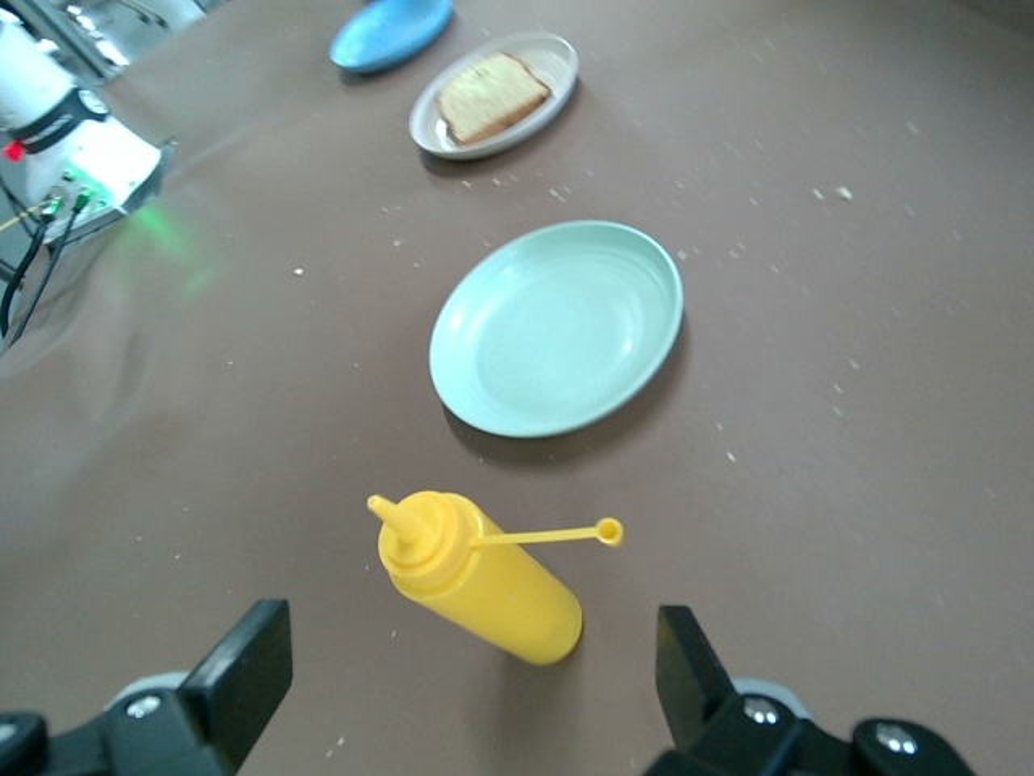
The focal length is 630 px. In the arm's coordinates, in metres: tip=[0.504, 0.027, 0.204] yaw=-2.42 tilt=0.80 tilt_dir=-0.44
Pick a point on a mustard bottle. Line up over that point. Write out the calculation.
Mustard bottle: at (480, 576)
Where the gripper would land: (655, 714)
Offset right in the picture ~ -0.039 m
Offset up in the picture ~ 0.039 m
Picture right, in the arm's axes = (cos(yaw), sin(yaw)) = (cos(-2.42), sin(-2.42)) = (-0.751, -0.661)
Picture up, in the arm's axes = (-sin(yaw), cos(yaw)) = (0.661, -0.751)
Move = offset right * picture right + offset up * picture up = -0.039 * (-0.751, -0.661) + 0.039 * (0.661, -0.751) = (0.055, -0.004) m
Goal = tip + move = (0.504, 0.027) + (0.055, -0.004) = (0.559, 0.023) m
Length of the move = sqrt(0.055**2 + (-0.004)**2) = 0.055 m
Lined up to begin with (within 0.02 m)? 0.055 >= 0.02, so no
